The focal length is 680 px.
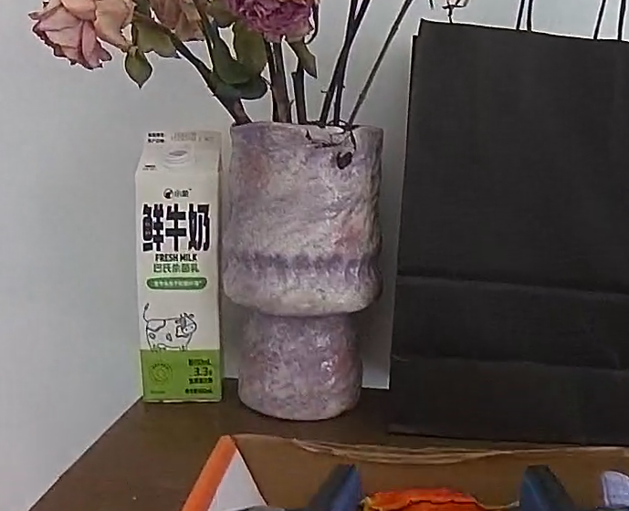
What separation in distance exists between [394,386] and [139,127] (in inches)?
14.30

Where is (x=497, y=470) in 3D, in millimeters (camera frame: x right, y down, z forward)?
(100, 120, 358)

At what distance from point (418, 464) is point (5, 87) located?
0.61 meters

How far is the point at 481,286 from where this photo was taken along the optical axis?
1.714 ft

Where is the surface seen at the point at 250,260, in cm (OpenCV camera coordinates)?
(-5.1, 0.4, 54.6)

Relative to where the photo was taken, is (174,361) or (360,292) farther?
(174,361)

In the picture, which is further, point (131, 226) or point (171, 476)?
point (131, 226)

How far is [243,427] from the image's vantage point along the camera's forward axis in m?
0.56

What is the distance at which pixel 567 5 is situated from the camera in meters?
0.57

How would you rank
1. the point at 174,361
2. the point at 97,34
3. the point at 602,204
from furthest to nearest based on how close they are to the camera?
the point at 174,361 → the point at 602,204 → the point at 97,34

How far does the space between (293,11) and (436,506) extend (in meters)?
0.32

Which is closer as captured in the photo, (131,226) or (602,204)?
(602,204)

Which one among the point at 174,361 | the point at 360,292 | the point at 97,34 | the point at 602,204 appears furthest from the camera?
the point at 174,361

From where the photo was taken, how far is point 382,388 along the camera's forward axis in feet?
2.08

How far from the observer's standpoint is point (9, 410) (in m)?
0.76

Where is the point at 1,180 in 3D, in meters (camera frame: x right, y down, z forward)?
(-0.357, -0.089, 0.712)

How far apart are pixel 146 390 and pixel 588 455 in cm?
39.6

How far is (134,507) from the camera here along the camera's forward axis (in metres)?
0.43

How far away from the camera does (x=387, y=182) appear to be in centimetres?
60.0

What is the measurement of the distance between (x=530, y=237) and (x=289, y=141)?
20.1 cm

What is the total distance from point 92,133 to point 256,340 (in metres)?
0.29

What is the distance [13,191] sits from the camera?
0.71 metres

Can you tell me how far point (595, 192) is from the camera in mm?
498
